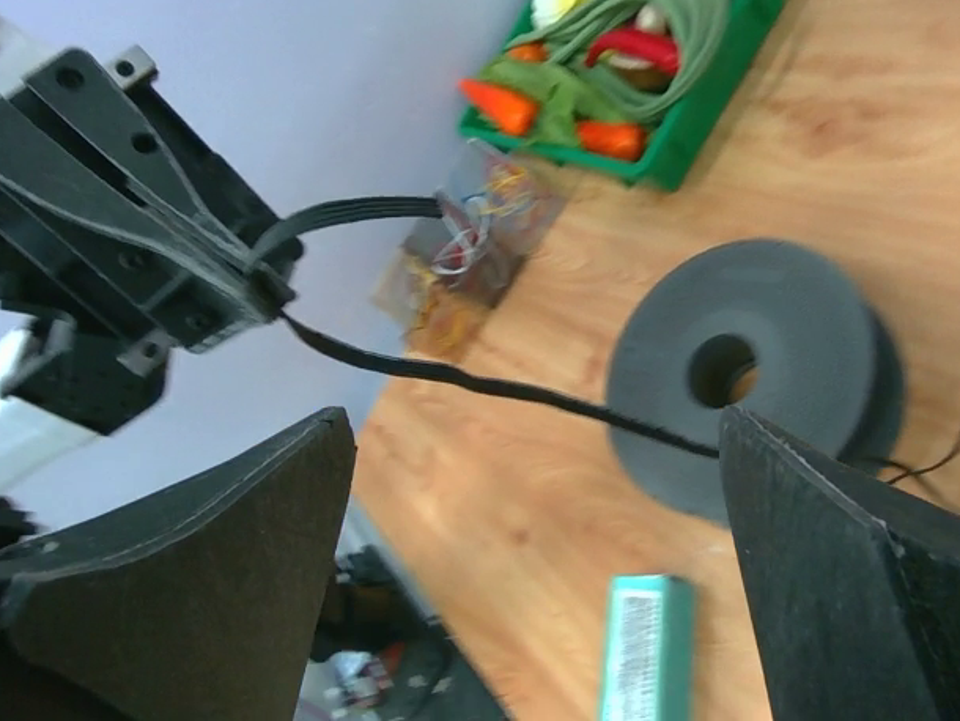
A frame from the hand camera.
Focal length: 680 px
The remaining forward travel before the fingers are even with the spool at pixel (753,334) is 8.3 in.
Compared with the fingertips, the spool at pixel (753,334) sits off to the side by 5.9 in to the right.
